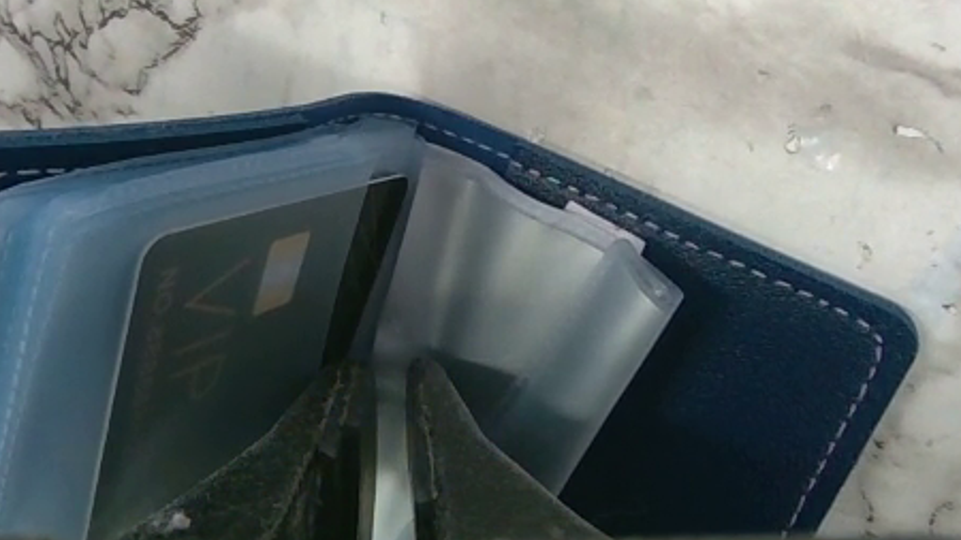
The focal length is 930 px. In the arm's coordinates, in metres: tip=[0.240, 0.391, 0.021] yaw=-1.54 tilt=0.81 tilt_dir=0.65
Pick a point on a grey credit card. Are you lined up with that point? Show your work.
Grey credit card: pixel (255, 278)
Spot straight below the gripper: (389, 378)
Gap right in the image: about 0.002 m
Gap up in the image: about 0.025 m
Image right, in the arm's axes = (cos(yaw), sin(yaw)) = (cos(-1.54), sin(-1.54)) = (0.031, -1.000)
Image up, in the arm's axes = (-sin(yaw), cos(yaw)) = (1.000, 0.031)
Move = gap right * image right + gap up * image up = 0.002 * (0.031, -1.000) + 0.025 * (1.000, 0.031) = (0.025, -0.001) m
Target = tip + move = (0.240, 0.391) + (0.025, -0.001) = (0.265, 0.390) m
Distance to move = sqrt(0.025^2 + (-0.001)^2) = 0.025 m
Lined up (within 0.02 m)? 0.025 >= 0.02, so no
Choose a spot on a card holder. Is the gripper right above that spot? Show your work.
Card holder: pixel (739, 425)
Spot straight below the gripper: (389, 378)
Gap right in the image: about 0.053 m
Gap up in the image: about 0.001 m
Image right, in the arm's axes = (cos(yaw), sin(yaw)) = (cos(-1.54), sin(-1.54)) = (0.031, -1.000)
Image up, in the arm's axes = (-sin(yaw), cos(yaw)) = (1.000, 0.031)
Move = gap right * image right + gap up * image up = 0.053 * (0.031, -1.000) + 0.001 * (1.000, 0.031) = (0.003, -0.053) m
Target = tip + move = (0.240, 0.391) + (0.003, -0.053) = (0.243, 0.338) m
Distance to move = sqrt(0.003^2 + (-0.053)^2) = 0.053 m
Lined up (within 0.02 m)? 0.053 >= 0.02, so no
